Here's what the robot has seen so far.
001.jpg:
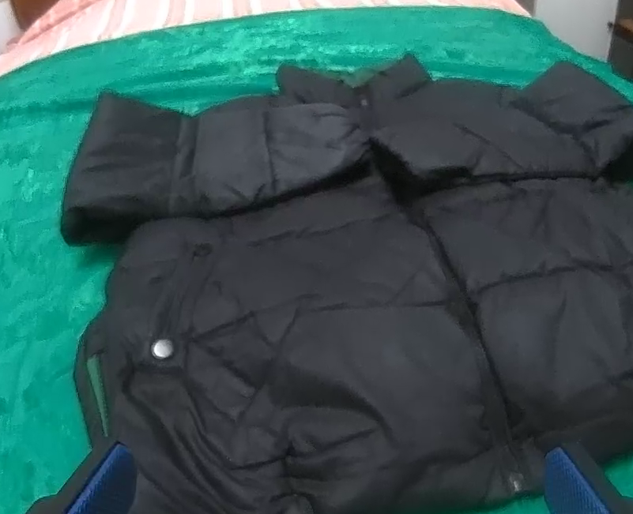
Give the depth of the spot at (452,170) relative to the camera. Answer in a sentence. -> I'd estimate 45.3 cm.
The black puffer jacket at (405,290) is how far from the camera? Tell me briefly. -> About 34.2 cm.
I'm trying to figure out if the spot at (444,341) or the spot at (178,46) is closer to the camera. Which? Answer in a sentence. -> The spot at (444,341) is nearer.
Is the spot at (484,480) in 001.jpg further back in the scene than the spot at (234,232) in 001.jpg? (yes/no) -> No
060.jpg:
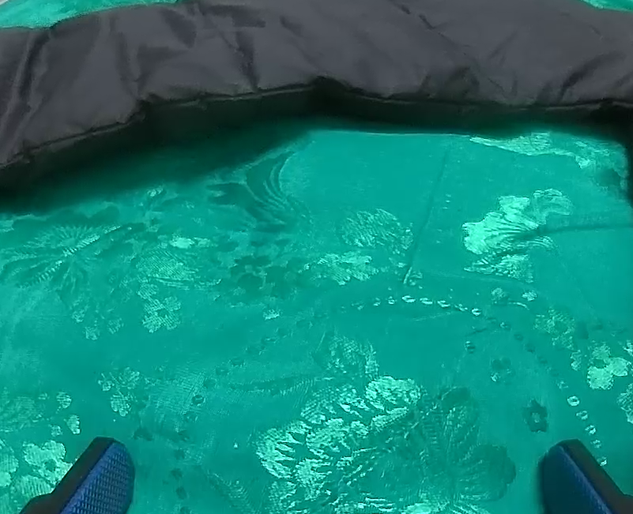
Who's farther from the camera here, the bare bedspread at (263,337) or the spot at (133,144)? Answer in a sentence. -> My answer is the spot at (133,144).
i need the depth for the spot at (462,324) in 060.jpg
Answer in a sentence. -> The camera is 14.1 cm from the spot at (462,324) in 060.jpg.
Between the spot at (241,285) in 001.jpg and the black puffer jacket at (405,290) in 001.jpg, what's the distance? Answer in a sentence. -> I'd say 12.1 cm.
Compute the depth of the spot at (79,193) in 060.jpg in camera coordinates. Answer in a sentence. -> The spot at (79,193) in 060.jpg sits about 18.8 cm away.
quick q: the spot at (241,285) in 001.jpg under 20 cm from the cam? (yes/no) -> No
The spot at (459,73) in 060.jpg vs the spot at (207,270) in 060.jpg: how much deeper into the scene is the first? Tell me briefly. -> About 4.9 cm further away.
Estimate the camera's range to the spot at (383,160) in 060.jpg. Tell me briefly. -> 19.3 cm or so.
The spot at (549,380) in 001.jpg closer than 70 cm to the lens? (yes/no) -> Yes
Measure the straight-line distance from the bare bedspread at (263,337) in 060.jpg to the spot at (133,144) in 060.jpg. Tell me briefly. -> ~10.6 cm
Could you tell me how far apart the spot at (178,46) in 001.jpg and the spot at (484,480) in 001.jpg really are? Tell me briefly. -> Just about 109.7 cm.
